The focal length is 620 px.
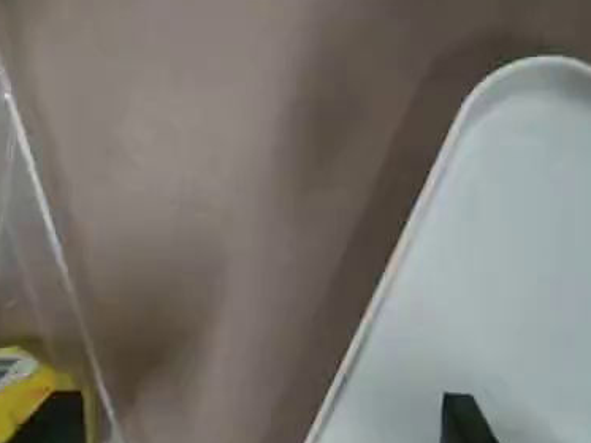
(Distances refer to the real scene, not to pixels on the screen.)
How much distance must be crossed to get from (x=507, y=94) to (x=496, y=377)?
0.122 metres

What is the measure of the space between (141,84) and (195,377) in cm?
13.4

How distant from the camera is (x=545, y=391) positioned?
269mm

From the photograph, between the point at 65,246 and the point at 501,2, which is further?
the point at 65,246

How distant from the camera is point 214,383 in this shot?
0.285 metres

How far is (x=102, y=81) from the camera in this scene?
25.5cm

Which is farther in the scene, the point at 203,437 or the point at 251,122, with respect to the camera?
the point at 203,437

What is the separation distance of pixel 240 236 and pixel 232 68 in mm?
71

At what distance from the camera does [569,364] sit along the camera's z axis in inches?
10.45

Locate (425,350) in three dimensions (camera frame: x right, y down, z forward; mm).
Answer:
(57, 56, 270)

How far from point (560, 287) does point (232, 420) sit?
0.158 metres

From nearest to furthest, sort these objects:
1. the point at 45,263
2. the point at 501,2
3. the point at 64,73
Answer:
the point at 501,2, the point at 64,73, the point at 45,263

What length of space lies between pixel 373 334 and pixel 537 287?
2.85 inches

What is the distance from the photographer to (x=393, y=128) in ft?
0.819

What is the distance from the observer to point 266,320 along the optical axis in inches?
10.82

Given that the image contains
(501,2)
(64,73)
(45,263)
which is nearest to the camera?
(501,2)

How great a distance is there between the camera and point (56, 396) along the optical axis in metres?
0.134

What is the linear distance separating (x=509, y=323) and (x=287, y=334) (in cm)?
9.6

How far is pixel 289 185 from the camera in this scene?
25.9 centimetres

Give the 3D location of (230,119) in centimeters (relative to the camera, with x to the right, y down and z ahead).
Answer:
(-2.7, -4.2, 25.4)

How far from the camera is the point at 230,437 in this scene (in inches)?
11.46

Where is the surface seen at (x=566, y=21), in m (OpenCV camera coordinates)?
(0.105, -0.077, 0.233)

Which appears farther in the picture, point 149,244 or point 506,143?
point 149,244
